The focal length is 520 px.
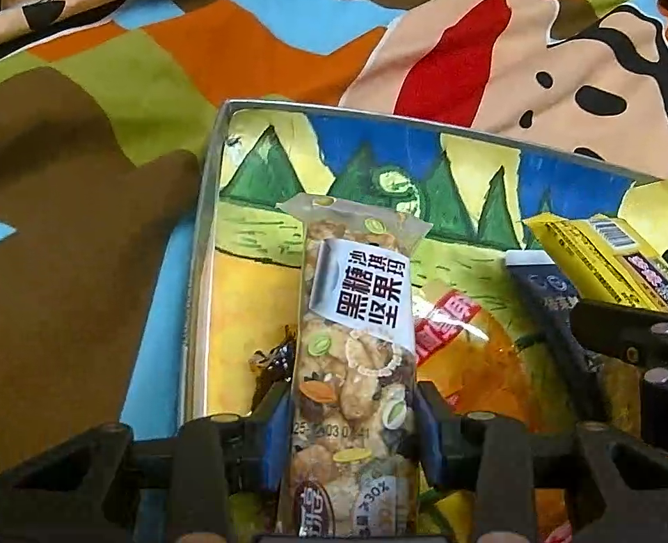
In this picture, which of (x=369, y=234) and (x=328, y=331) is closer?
(x=328, y=331)

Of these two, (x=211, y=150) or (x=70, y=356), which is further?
(x=211, y=150)

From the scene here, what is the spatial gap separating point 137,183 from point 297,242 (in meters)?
0.080

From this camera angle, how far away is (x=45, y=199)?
16.2 cm

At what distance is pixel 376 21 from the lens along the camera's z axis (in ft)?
1.150

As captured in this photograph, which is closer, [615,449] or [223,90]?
[615,449]

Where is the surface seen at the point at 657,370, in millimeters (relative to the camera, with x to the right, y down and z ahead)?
(83, 26, 111)

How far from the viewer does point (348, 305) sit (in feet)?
0.486

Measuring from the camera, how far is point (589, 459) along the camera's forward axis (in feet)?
0.250

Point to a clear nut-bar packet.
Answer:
[356, 338]

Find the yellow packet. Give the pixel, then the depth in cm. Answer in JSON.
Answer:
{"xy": [617, 265], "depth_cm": 17.8}

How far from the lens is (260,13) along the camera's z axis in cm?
32.3

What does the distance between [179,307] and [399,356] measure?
0.260 ft

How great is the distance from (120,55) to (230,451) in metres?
0.207

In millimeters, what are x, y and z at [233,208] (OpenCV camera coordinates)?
(-48, -30, 242)

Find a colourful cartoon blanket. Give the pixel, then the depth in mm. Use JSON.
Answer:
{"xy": [1, 178], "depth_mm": 157}

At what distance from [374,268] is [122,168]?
0.115 m

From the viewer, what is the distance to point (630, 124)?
0.342 meters

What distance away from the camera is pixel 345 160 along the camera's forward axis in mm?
267

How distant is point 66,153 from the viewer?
184 millimetres

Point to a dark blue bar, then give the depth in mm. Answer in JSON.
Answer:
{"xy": [551, 307], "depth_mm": 237}

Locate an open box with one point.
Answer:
(208, 241)
